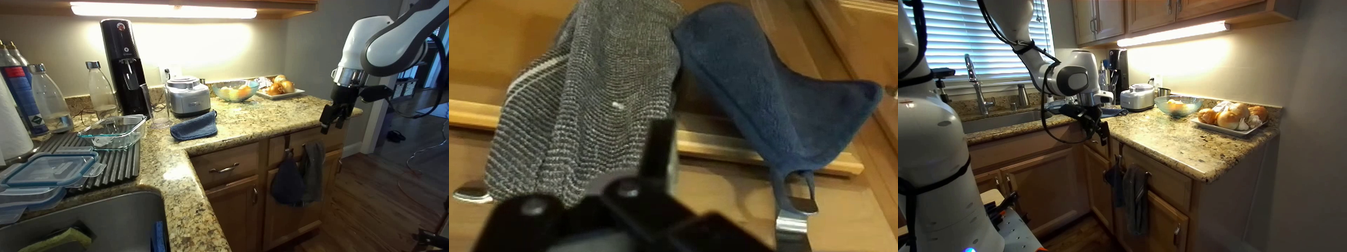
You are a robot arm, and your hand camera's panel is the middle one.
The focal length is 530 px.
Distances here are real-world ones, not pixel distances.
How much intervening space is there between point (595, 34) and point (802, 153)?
198mm

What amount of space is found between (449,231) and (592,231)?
0.23 meters

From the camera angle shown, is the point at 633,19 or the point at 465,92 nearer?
the point at 465,92

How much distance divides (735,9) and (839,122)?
17.6 cm

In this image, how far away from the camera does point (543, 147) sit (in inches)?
13.50

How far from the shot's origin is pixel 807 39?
0.78 meters

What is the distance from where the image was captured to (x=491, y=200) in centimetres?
34.3

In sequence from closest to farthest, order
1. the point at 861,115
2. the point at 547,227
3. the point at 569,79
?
the point at 547,227
the point at 569,79
the point at 861,115

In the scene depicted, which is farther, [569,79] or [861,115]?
[861,115]

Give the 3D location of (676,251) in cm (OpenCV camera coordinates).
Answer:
(0.1, 2.1, 9.3)

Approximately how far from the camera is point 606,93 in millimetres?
397

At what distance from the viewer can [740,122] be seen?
412mm

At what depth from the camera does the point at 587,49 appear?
0.42 metres

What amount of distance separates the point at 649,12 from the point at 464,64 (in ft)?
0.59

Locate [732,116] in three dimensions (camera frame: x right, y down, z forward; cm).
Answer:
(4.7, -0.8, 42.0)

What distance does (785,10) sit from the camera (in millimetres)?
819

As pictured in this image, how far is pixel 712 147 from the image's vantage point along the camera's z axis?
0.43 meters

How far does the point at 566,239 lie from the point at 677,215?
2.4 cm

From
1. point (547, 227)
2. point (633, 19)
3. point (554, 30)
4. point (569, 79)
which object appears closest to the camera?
point (547, 227)

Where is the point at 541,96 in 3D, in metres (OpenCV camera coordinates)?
(-0.092, -0.021, 0.383)

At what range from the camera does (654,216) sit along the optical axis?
0.11m

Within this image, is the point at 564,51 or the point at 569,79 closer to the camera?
the point at 569,79

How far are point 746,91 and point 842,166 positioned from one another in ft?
0.33
